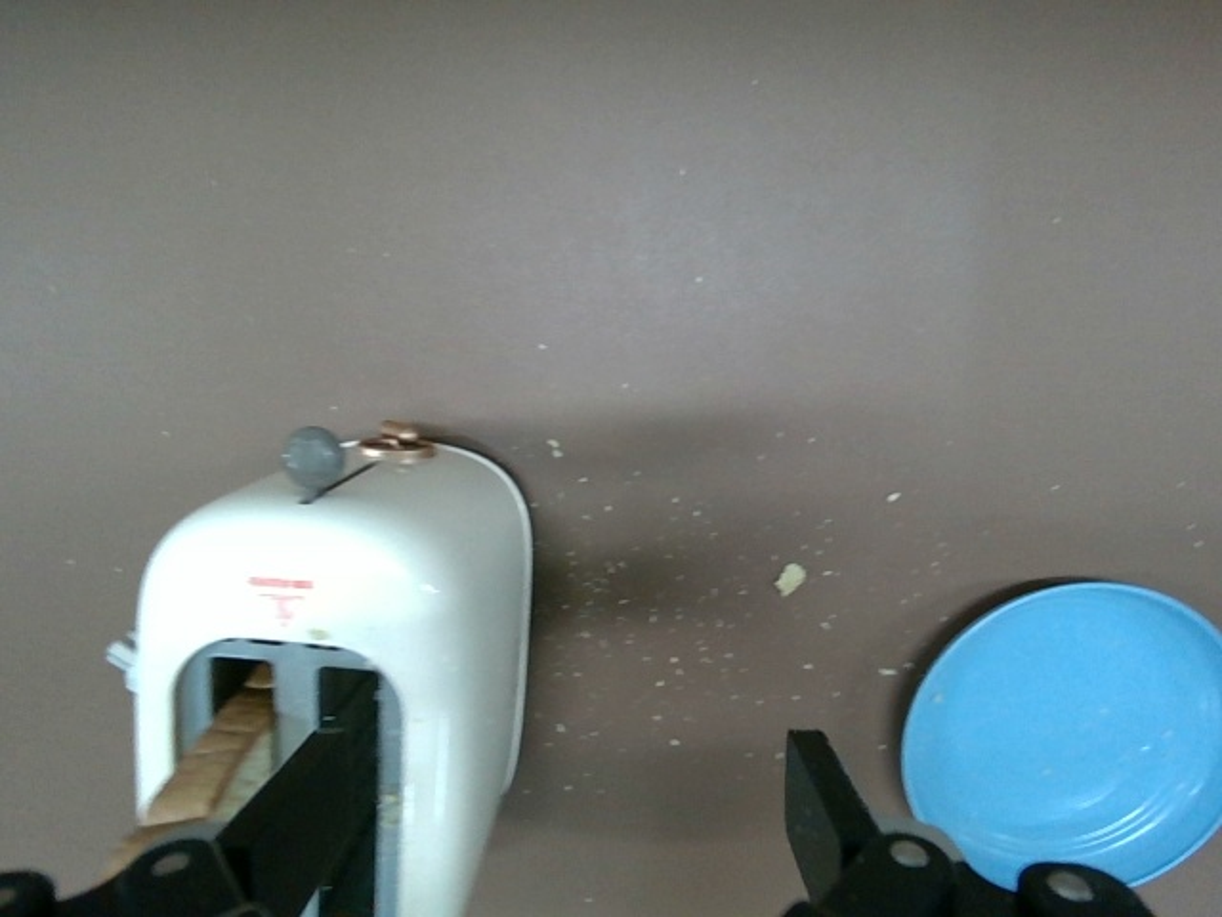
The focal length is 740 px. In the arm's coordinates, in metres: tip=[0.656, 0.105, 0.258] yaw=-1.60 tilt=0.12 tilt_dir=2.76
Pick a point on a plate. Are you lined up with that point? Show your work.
Plate: pixel (1062, 730)
Spot straight below the gripper: (618, 483)
Offset right in the image: about 0.264 m
Offset up in the image: about -0.155 m
Image right, in the arm's axes = (cos(yaw), sin(yaw)) = (cos(-1.60), sin(-1.60)) = (-0.029, -1.000)
Image up, in the arm's axes = (-sin(yaw), cos(yaw)) = (1.000, -0.029)
Move = offset right * image right + offset up * image up = 0.264 * (-0.029, -1.000) + (-0.155) * (1.000, -0.029) = (-0.163, -0.260) m
New position = tip + move = (0.656, 0.105) + (-0.163, -0.260) = (0.493, -0.155) m
Distance to move = sqrt((-0.163)^2 + (-0.260)^2) = 0.307 m
Lined up (within 0.02 m)? 0.307 >= 0.02, so no
